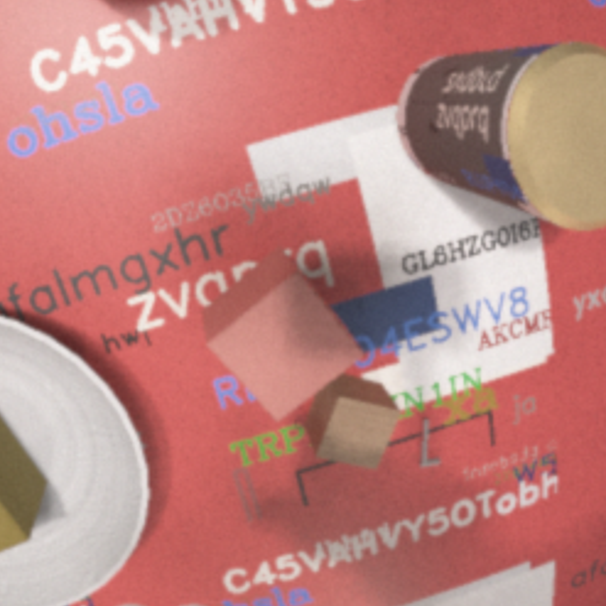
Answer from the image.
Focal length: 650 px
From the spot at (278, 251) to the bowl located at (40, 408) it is 15.1 cm.
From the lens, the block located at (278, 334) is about 28.4 cm away.
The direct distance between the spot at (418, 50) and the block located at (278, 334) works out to 16.0 cm.
